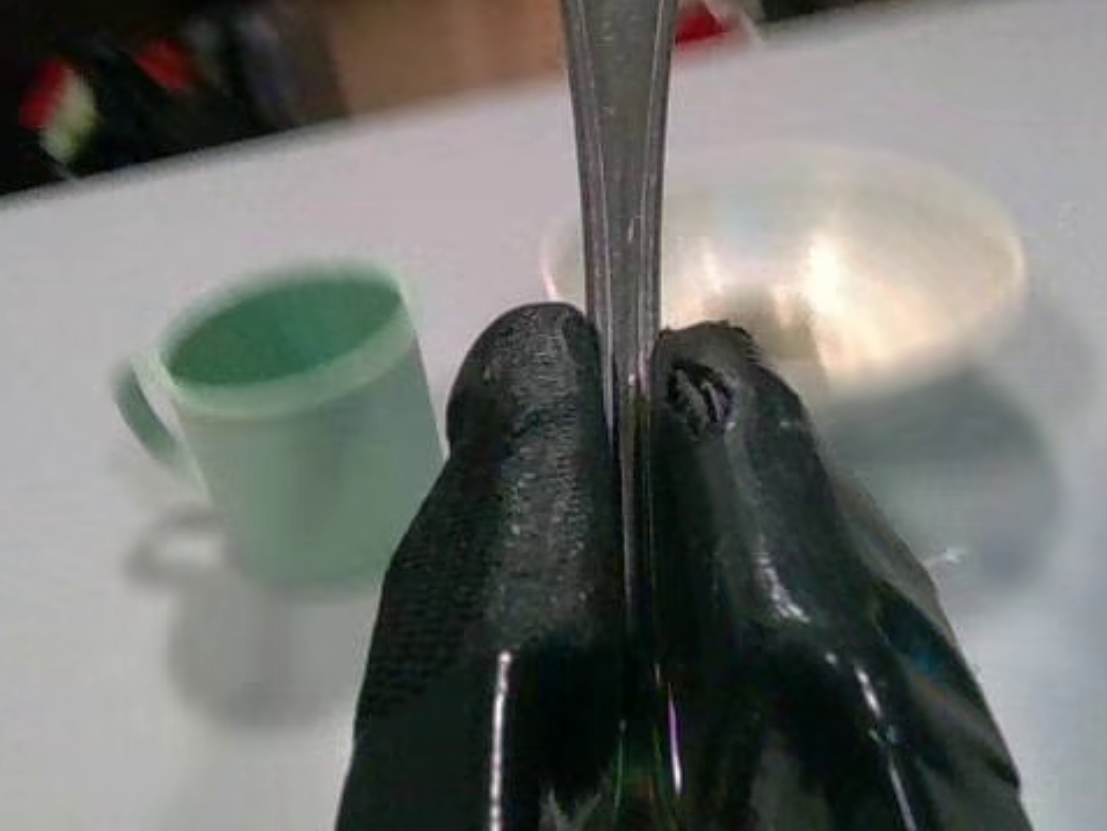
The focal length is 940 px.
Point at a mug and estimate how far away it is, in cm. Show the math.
Pixel: (298, 472)
Endpoints: (211, 500), (414, 337)
Apparent size = sqrt((414 - 211)**2 + (500 - 337)**2) = 260 px
True size ~ 8.0 cm
Depth = focal length * true size / apparent size = 940 * 8.0 / 260 = 28.9 cm
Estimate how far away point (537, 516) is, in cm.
6.3
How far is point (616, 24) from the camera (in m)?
0.10
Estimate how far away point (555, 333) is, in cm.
8.4
